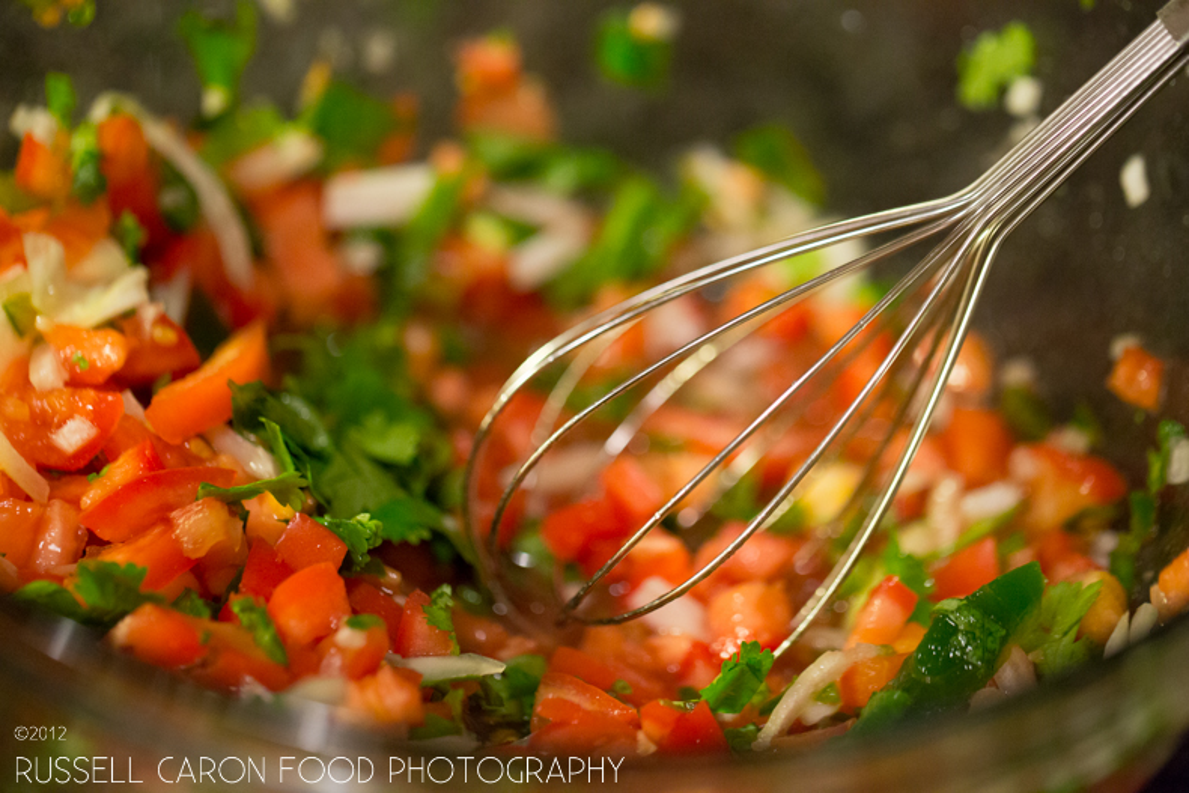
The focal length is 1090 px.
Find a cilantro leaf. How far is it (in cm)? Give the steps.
Pixel: (92, 593)
Opposite edges: (15, 598), (160, 596)
Size in the image = sqrt((160 - 15)^2 + (598 - 596)^2) = 145 px
Actual size ≈ 2.0 cm
Distance from the camera = focal length * actual size / size in the image = 1090 * 2.0 / 145 = 15.0 cm
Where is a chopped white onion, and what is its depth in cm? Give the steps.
Pixel: (810, 689)
Opposite edges: (753, 745), (870, 644)
Size in the image = sqrt((870 - 753)^2 + (745 - 644)^2) = 155 px
Actual size ≈ 2.5 cm
Distance from the camera = focal length * actual size / size in the image = 1090 * 2.5 / 155 = 17.6 cm
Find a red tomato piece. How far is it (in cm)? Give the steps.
Pixel: (149, 500)
Opposite edges: (85, 525), (234, 471)
Size in the image = sqrt((234 - 85)^2 + (525 - 471)^2) = 158 px
Actual size ≈ 2.4 cm
Distance from the camera = focal length * actual size / size in the image = 1090 * 2.4 / 158 = 16.6 cm
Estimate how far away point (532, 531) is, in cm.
22.8
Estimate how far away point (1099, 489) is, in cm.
21.0
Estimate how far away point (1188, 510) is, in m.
0.182
